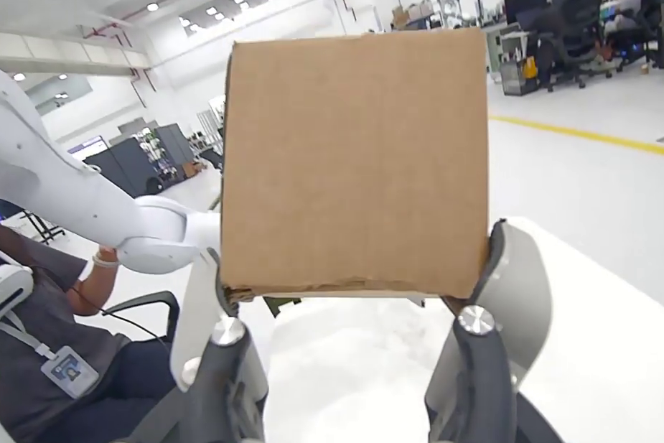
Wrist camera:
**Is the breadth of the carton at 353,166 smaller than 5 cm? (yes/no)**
no

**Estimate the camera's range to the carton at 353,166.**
10.2 cm

